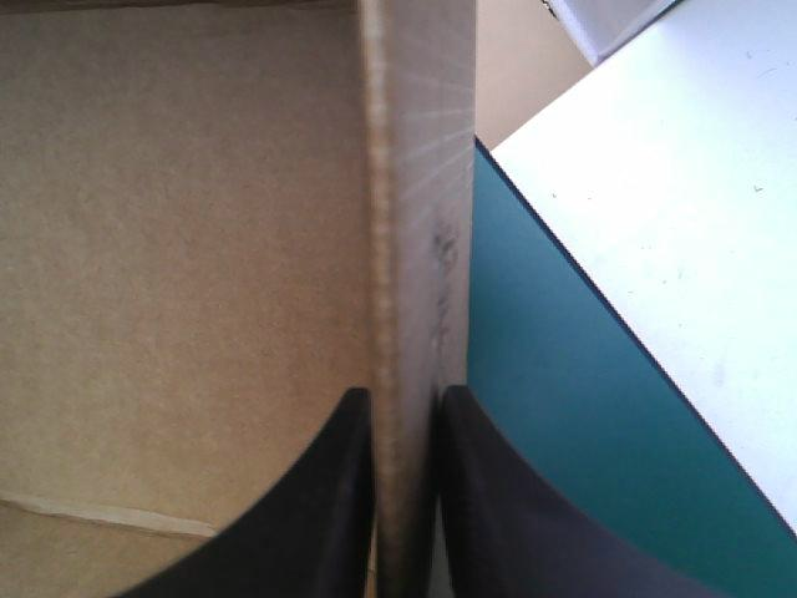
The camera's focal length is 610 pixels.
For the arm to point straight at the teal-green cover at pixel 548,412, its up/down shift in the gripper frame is 69 mm down.
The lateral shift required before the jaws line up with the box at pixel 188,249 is 63 mm to the left.
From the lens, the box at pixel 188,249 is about 180 mm away.
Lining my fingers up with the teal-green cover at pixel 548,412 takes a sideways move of 59 mm to the right.
